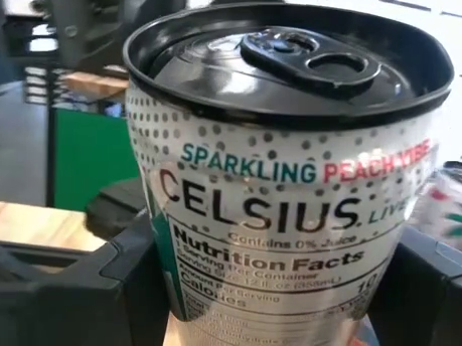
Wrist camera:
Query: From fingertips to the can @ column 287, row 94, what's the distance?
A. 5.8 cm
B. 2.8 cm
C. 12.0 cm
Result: A
